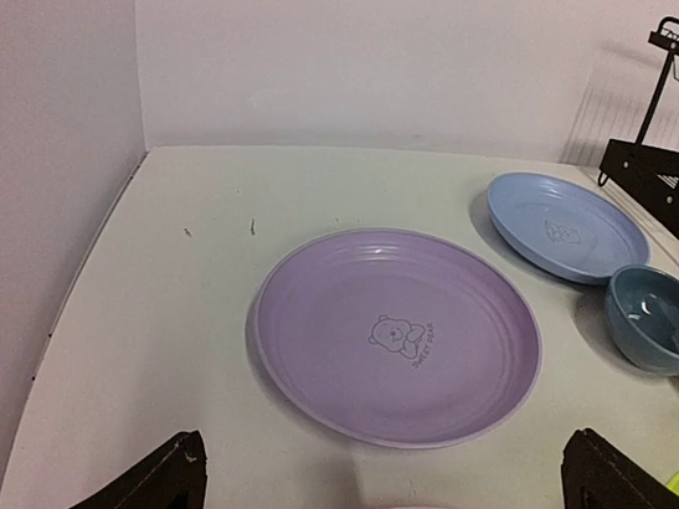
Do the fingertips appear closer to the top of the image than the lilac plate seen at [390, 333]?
no
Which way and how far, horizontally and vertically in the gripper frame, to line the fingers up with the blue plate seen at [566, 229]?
right: 209 mm / down: 90 mm
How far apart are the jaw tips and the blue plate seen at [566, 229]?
429 mm
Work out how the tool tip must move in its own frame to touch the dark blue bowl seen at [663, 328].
right: 262 mm / down: 125 mm / forward: 209 mm
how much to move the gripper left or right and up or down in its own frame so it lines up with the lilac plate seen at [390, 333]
right: 3 mm / down: 102 mm
